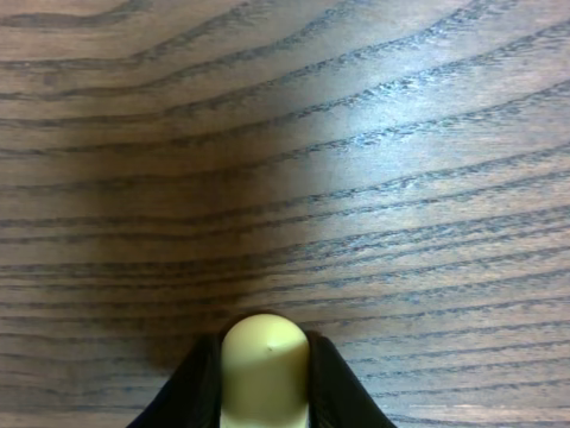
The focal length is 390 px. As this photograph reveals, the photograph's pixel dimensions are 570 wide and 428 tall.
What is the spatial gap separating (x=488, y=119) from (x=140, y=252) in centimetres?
8.8

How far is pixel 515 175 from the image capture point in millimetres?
93

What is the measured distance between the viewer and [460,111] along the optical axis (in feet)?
0.296

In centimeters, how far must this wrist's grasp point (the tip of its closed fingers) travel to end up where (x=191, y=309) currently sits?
2.1

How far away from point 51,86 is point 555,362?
0.142 m

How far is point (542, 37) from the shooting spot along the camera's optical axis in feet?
0.291

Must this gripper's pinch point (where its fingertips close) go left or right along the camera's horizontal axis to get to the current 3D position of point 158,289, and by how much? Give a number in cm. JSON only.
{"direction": "left", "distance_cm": 2.6}

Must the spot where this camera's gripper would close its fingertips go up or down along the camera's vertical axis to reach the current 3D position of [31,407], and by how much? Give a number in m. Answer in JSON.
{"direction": "down", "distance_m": 0.018}

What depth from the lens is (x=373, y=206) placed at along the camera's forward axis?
93 millimetres

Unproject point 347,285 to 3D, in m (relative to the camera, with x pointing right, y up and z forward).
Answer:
(0.015, -0.018, 0.096)

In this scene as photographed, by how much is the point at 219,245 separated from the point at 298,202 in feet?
0.072

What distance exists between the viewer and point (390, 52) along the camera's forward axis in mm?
88

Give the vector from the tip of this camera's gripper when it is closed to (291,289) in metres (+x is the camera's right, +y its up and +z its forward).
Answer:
(0.007, 0.015, 0.001)

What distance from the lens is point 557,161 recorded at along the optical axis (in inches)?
3.66

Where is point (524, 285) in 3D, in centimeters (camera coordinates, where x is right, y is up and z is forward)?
(5.9, -1.8, 9.7)

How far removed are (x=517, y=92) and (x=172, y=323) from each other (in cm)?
9.9

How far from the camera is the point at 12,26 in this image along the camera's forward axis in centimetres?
8.5

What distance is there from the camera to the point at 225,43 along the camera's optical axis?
0.087 m

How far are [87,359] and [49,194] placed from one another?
4.3 cm

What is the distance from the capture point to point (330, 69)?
88mm

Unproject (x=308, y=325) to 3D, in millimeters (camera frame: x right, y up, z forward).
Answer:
(6, -28, 97)

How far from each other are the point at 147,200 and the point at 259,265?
1.23 inches
